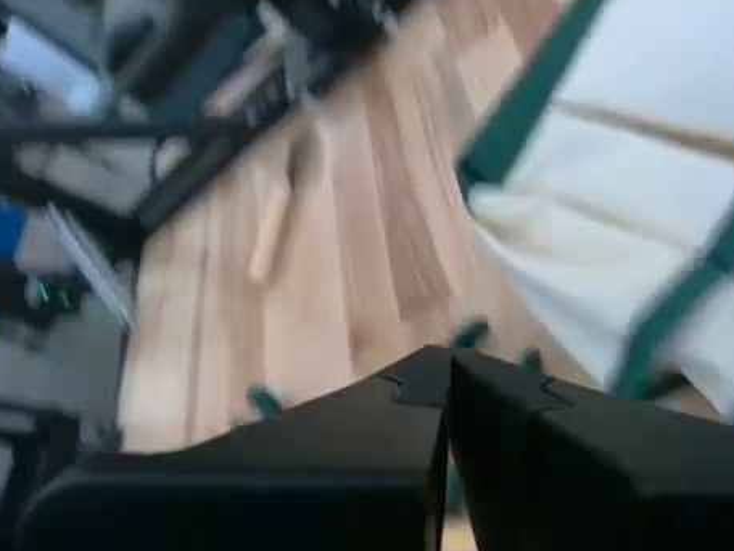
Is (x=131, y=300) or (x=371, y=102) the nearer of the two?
(x=371, y=102)

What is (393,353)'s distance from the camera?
0.32m

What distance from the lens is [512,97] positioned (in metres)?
0.21

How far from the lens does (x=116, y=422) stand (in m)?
0.54

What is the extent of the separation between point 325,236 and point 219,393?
156 mm

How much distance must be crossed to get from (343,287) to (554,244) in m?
0.21

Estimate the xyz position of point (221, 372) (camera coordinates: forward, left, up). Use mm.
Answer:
(443, 121, -81)

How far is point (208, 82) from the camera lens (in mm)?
808

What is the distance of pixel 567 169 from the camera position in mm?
184

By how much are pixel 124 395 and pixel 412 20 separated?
0.46 metres

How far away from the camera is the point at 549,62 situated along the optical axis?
0.680 feet

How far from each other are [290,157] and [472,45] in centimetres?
20.0

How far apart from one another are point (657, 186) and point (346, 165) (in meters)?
0.29

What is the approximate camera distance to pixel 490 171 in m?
0.21

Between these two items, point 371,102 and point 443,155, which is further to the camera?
point 371,102

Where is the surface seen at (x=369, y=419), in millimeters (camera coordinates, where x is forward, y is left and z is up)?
(61, 0, -17)

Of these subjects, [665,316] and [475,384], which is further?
[665,316]

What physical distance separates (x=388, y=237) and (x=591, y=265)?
0.21 m

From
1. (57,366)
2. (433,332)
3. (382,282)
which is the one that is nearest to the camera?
(433,332)

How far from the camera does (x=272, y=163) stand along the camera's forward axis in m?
0.52

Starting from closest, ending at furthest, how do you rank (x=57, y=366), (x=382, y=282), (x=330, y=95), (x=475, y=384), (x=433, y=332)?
1. (x=475, y=384)
2. (x=433, y=332)
3. (x=382, y=282)
4. (x=330, y=95)
5. (x=57, y=366)

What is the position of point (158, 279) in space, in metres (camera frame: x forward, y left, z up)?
(0.602, 0.234, -0.005)

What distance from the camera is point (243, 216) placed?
52.0cm
